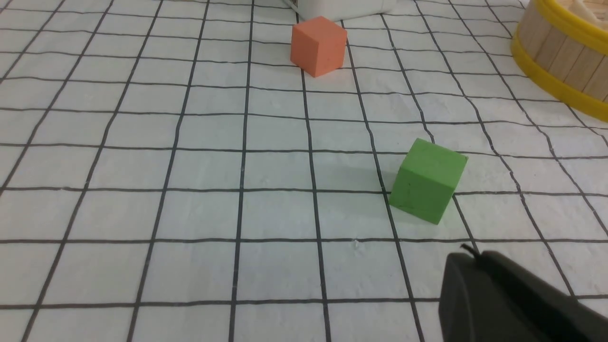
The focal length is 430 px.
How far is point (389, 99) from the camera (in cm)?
38.0
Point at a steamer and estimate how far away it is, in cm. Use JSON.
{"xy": [560, 62], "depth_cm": 39.4}
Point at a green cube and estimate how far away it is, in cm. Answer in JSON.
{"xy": [427, 180], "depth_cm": 26.2}
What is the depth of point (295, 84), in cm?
38.2
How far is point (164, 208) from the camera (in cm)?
26.8
